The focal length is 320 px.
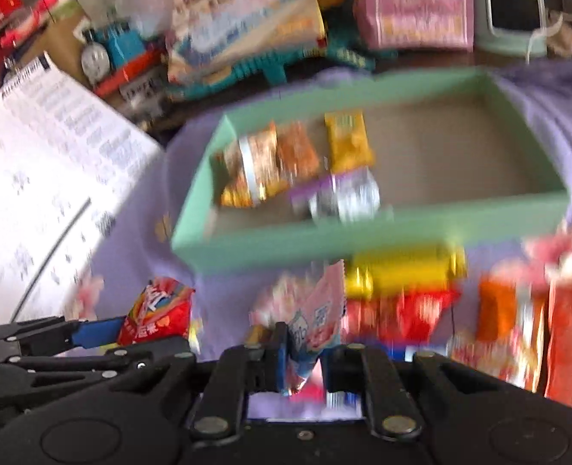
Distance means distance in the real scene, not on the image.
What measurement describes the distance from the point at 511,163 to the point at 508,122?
0.175ft

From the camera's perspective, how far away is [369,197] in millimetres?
305

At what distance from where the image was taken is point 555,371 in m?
0.153

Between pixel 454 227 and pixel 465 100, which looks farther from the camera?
pixel 465 100

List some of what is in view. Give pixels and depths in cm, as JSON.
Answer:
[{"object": "green box", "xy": [378, 237], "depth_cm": 25.8}, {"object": "toy train", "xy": [114, 52], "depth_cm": 58.1}]

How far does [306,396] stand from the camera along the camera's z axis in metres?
0.226

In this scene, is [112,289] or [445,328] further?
[112,289]

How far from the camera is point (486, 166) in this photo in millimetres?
302

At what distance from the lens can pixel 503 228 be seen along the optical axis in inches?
9.06

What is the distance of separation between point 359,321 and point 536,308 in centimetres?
14.5

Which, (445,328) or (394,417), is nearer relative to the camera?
(394,417)

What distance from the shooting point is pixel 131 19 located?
58.2cm

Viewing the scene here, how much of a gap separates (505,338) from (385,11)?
1.681ft

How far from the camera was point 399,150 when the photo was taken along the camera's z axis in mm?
361

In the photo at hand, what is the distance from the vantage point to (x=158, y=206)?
471mm

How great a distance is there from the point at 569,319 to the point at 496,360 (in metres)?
0.083

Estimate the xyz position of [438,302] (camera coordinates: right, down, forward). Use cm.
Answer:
(12.0, 5.4, 22.8)

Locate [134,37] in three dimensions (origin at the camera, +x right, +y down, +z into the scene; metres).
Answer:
(-0.372, -0.477, 0.608)
